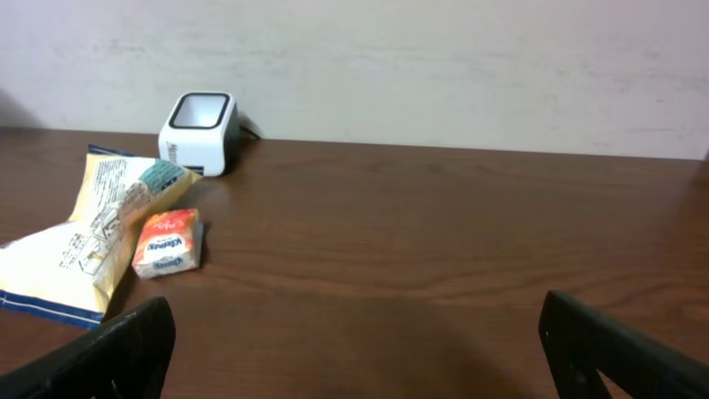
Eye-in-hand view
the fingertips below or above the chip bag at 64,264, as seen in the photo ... below
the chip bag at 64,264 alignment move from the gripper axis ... 22.7 cm left, then 9.3 cm down
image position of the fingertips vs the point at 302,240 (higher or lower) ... lower
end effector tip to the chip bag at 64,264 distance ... 29.4 cm
